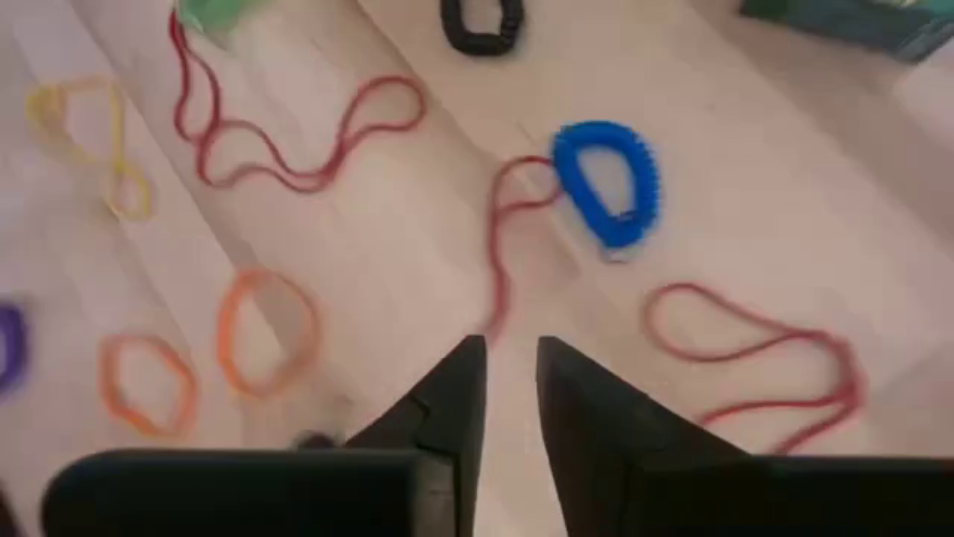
With 4 inches more along my pointing direction, would I still be short of the black coil? Answer yes or no.
Yes.
The gripper should point straight at the black coil. How far must it move in each in-plane direction? A rough figure will do.
Translate 0 inches left and 3 inches up.
